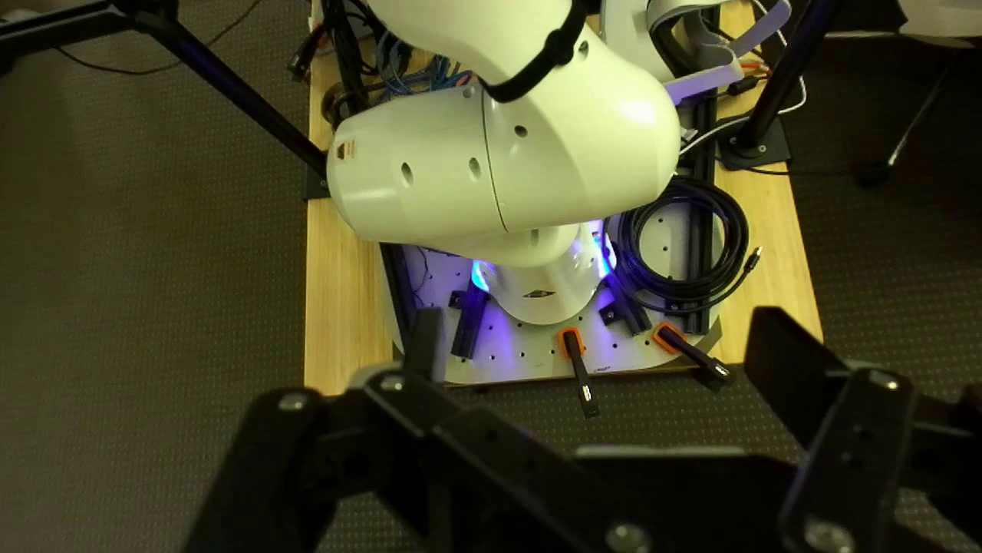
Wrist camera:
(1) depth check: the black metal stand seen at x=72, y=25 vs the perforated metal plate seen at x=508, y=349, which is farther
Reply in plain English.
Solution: The perforated metal plate, it's more distant.
